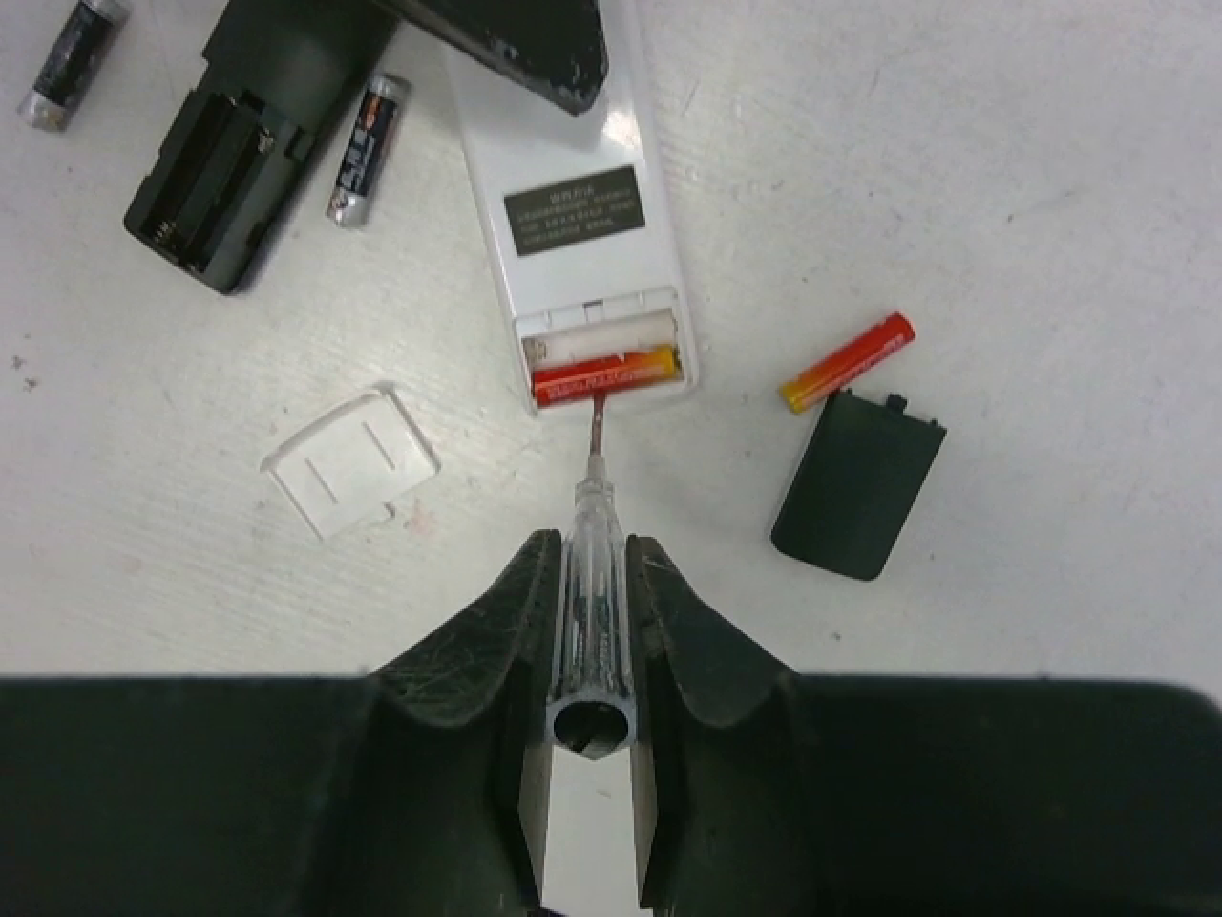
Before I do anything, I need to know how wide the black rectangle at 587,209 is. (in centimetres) 1.6 centimetres
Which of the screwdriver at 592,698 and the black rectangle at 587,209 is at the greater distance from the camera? the black rectangle
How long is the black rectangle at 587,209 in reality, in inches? 1.4 inches
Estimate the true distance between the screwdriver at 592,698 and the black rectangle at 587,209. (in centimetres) 14.1 centimetres
